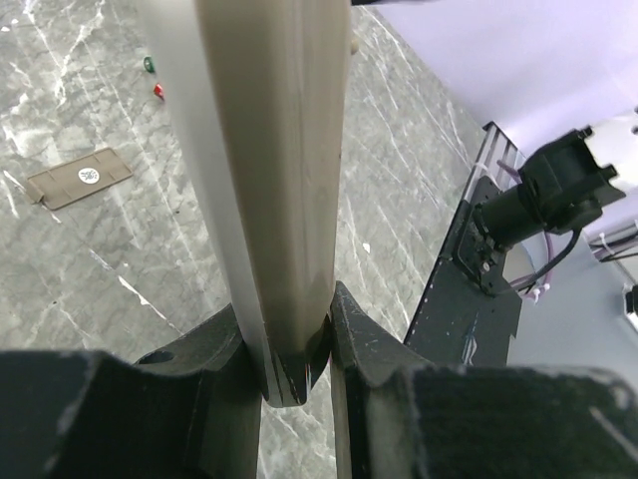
The camera depth at point x=598, y=101 is 23.8 in.
Between point x=537, y=304 and point x=548, y=21, the one closer to the camera is point x=537, y=304.
The range from the camera to point x=580, y=78 is 23.5 in.
Point x=432, y=137 appears at a camera distance of 21.0 in.
